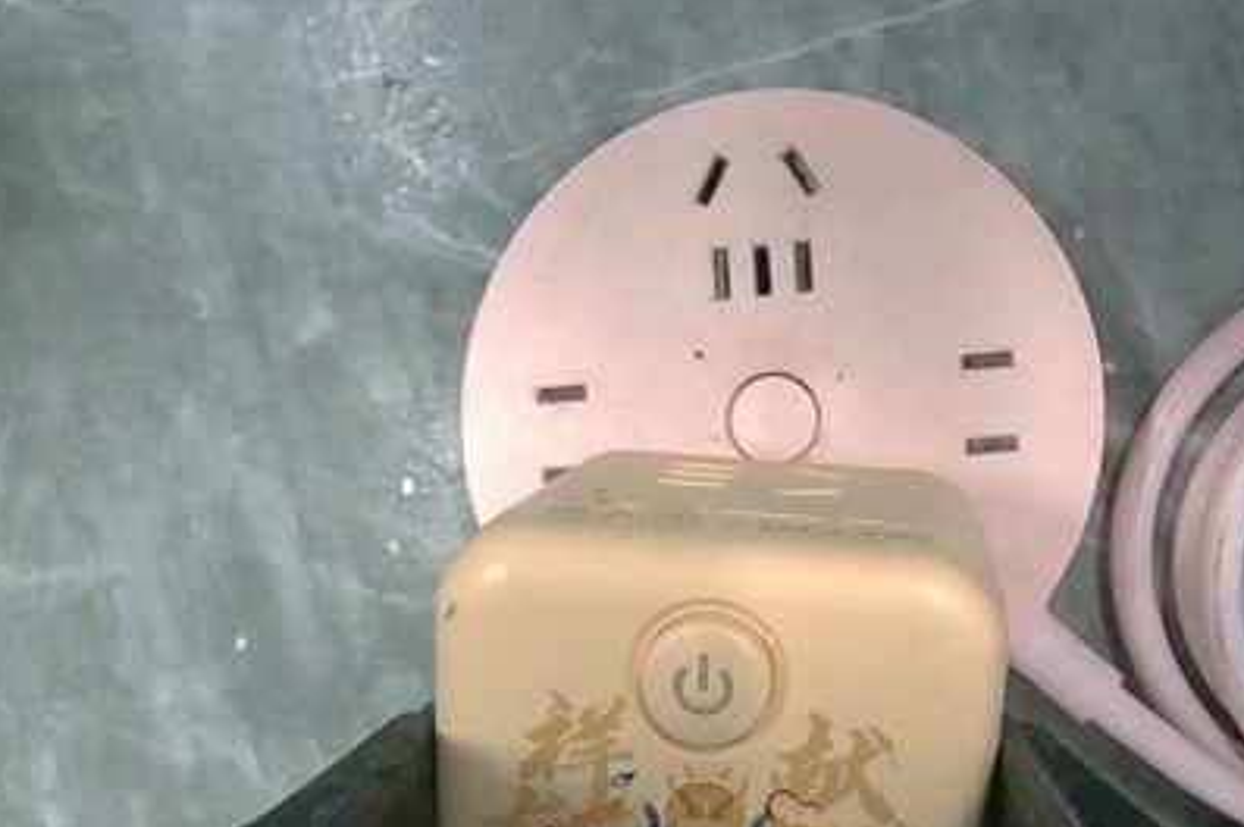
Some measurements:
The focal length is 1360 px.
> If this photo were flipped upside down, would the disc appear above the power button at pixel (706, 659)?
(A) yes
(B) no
B
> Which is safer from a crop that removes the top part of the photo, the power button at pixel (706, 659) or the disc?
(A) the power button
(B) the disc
A
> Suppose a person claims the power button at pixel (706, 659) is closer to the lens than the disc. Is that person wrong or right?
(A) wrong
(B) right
B
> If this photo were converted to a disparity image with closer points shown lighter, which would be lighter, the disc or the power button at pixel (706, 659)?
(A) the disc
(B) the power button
B
